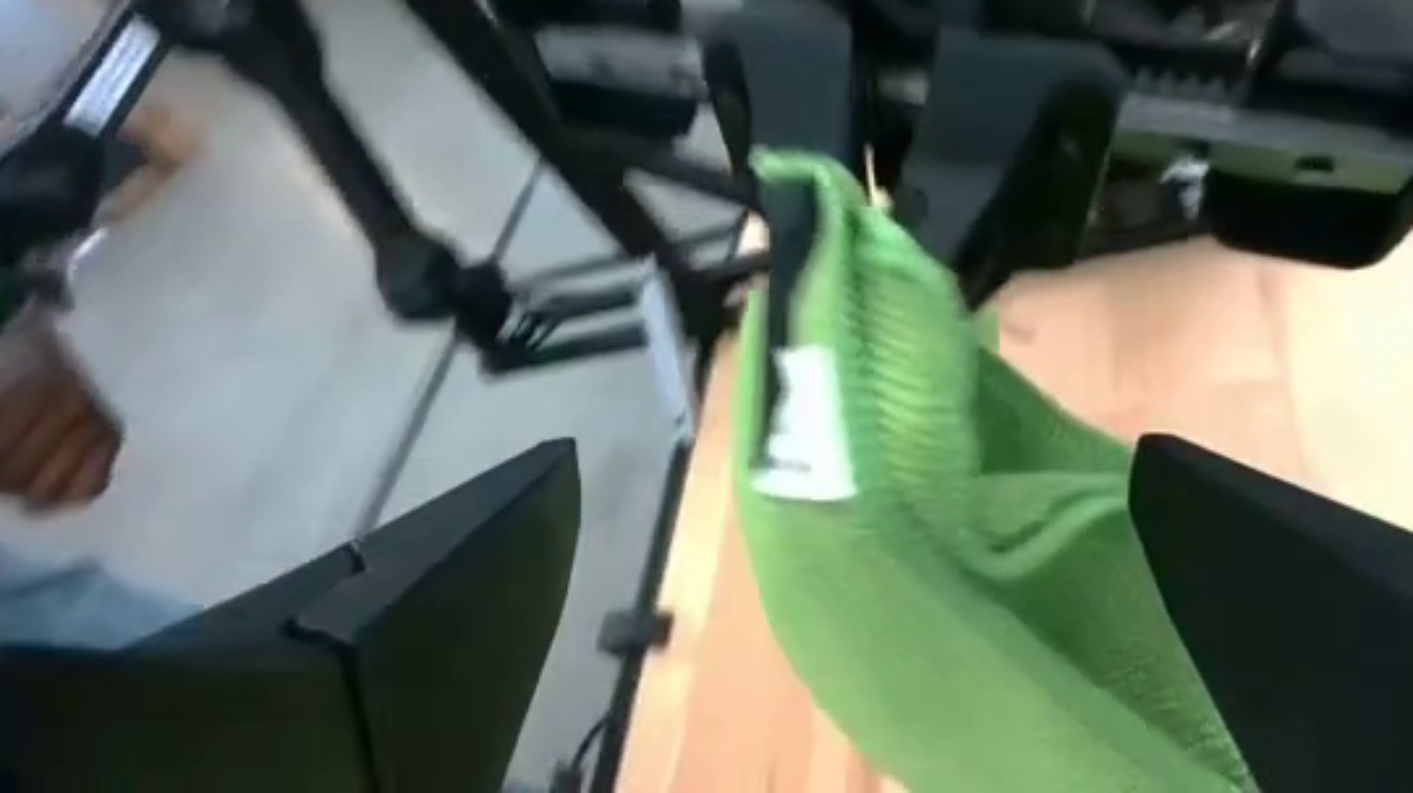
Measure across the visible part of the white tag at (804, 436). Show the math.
Real size ≈ 2.1 cm
Endpoints: (804, 346), (804, 498)
Apparent size = 498 − 346 = 152 px
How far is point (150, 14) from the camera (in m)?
0.617
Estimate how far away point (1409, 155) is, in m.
0.138
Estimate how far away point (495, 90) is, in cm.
56.3
